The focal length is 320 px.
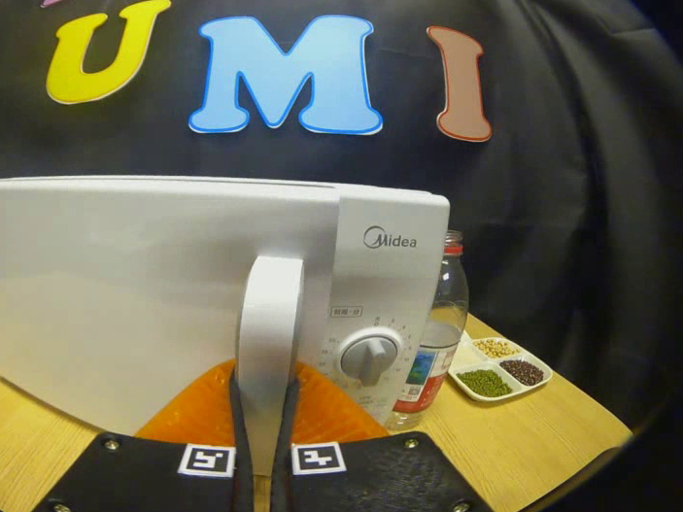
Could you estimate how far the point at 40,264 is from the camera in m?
0.12

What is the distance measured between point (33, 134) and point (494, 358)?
0.97 m

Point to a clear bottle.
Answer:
[441,330]

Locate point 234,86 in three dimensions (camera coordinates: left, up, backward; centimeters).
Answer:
(17.0, 34.0, -46.0)

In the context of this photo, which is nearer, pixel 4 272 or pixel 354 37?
pixel 4 272

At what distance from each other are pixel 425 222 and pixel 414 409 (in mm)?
205

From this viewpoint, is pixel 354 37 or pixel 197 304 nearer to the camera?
pixel 197 304

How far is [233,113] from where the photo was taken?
1.552 ft

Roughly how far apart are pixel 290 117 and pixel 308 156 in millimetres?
87

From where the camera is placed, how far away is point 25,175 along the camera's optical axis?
1.326ft

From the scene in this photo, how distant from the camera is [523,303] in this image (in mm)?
684

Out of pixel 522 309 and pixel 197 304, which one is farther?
pixel 522 309

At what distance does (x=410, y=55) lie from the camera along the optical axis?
0.50 metres

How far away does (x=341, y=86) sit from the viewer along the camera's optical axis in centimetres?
49.1

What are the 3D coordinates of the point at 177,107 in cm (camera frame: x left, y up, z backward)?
(27.8, 30.6, -45.2)

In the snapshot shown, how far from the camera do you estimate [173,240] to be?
12.7 cm

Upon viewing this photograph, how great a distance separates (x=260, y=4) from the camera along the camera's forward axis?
1.386ft

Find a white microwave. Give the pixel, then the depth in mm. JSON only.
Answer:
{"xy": [119, 281], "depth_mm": 129}

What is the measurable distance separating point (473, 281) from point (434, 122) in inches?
14.80
